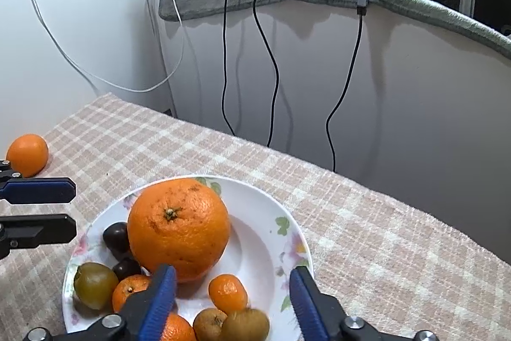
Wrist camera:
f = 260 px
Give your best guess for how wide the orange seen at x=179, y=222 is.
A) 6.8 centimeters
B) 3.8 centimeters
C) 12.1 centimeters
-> A)
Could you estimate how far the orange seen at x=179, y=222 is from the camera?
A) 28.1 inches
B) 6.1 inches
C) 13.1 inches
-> B)
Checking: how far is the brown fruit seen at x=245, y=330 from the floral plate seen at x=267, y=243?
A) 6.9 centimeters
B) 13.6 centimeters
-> A)
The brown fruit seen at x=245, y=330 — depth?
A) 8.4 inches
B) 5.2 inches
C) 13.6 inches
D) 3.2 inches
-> B)
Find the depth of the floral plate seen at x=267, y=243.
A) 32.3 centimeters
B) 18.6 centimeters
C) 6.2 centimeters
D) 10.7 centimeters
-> B)
